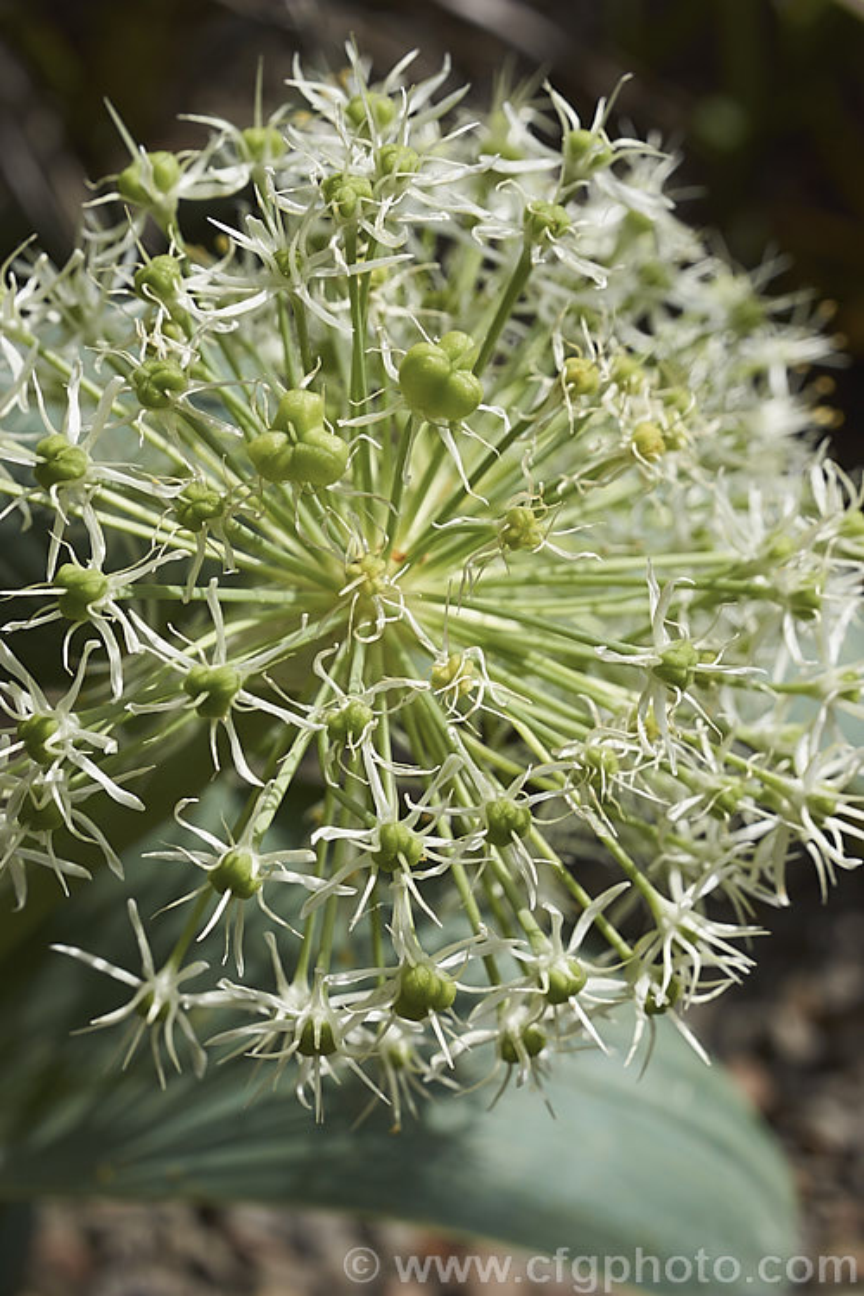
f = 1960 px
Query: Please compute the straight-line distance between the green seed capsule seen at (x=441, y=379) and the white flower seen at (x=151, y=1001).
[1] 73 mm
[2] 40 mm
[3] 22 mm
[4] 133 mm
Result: 1
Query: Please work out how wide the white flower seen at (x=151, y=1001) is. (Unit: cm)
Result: 2.0 cm.
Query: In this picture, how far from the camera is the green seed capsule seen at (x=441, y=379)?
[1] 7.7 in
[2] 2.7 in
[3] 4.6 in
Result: 1
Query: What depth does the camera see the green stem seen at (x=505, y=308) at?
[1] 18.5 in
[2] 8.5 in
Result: 2
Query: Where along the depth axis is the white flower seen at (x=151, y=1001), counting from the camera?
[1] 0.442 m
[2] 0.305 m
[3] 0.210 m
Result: 3
